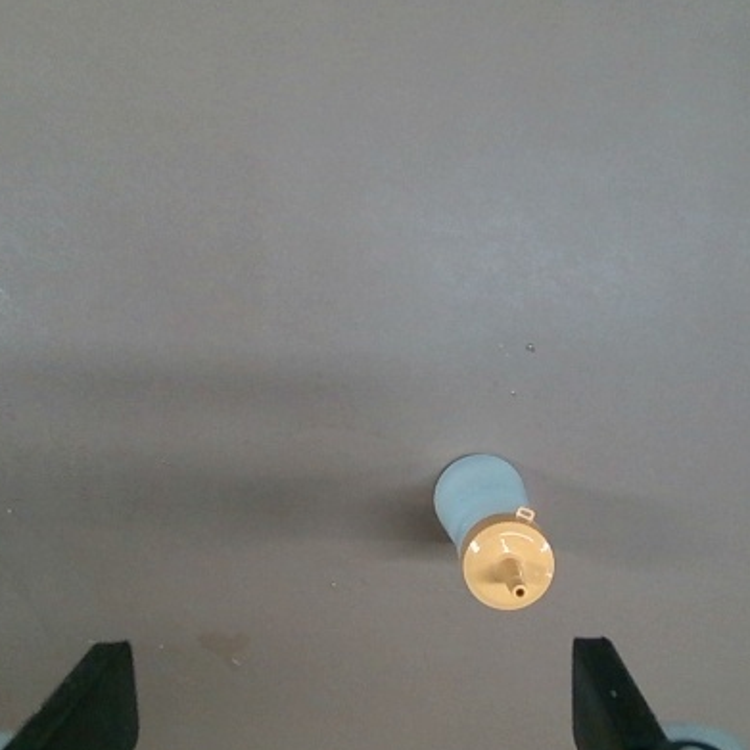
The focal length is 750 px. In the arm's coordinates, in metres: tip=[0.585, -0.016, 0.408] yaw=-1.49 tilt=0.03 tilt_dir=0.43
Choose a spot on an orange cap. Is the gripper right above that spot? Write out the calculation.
Orange cap: pixel (509, 564)
Going straight down, the gripper lands at: (392, 408)
Gap right in the image ≈ 0.070 m
Gap up in the image ≈ -0.071 m
Image right, in the arm's axes = (cos(yaw), sin(yaw)) = (cos(-1.49), sin(-1.49)) = (0.081, -0.997)
Image up, in the arm's axes = (-sin(yaw), cos(yaw)) = (0.997, 0.081)
Move = gap right · image right + gap up · image up = 0.070 · (0.081, -0.997) + (-0.071) · (0.997, 0.081) = (-0.065, -0.076) m
Goal = tip + move = (0.585, -0.016) + (-0.065, -0.076) = (0.520, -0.092) m
Distance to move = √((-0.065)² + (-0.076)²) = 0.100 m
Lined up (within 0.02 m)? 0.100 ≥ 0.02, so no
